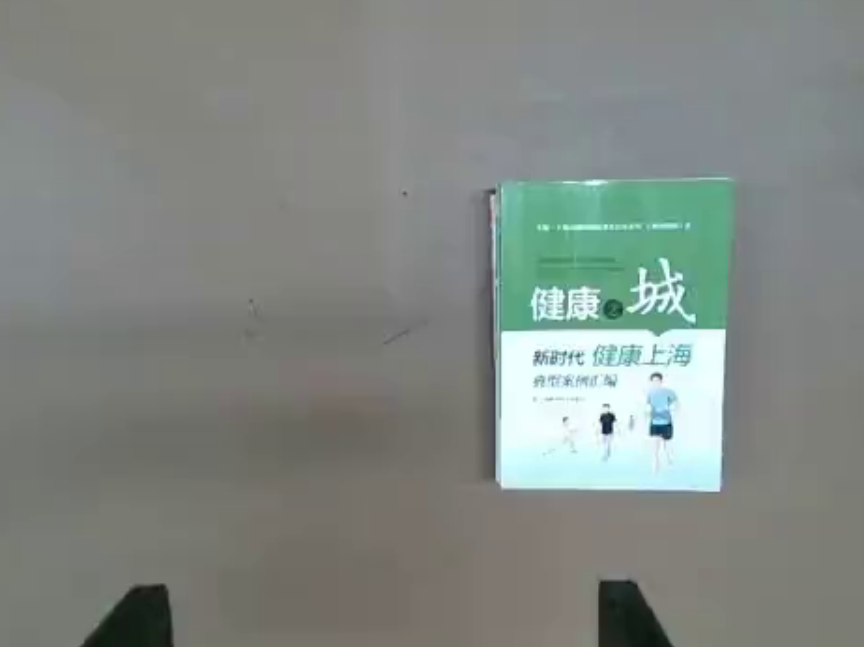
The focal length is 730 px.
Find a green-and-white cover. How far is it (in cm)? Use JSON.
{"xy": [612, 272], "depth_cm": 54.8}
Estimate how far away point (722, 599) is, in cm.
62.2
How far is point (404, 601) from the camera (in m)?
0.63
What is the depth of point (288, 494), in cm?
62.5
